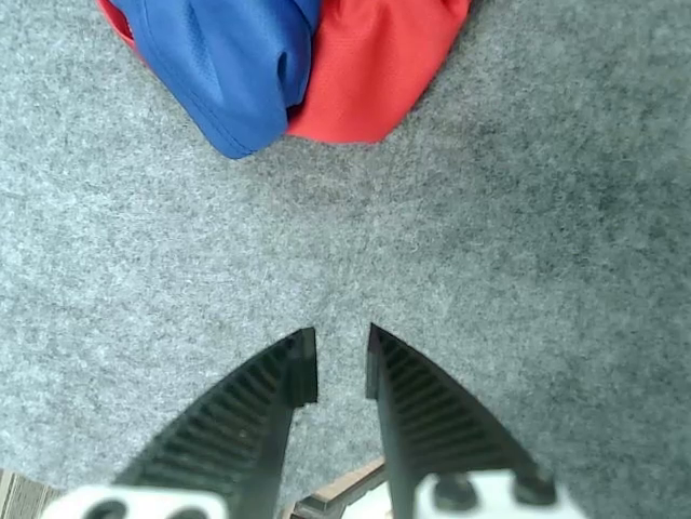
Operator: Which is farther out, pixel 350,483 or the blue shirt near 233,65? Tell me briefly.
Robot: I think pixel 350,483.
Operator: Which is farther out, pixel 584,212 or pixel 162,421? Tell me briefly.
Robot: I think pixel 162,421.
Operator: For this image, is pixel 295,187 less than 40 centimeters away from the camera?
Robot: yes
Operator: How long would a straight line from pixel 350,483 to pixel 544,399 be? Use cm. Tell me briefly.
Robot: Best guess: 10.1 centimeters.
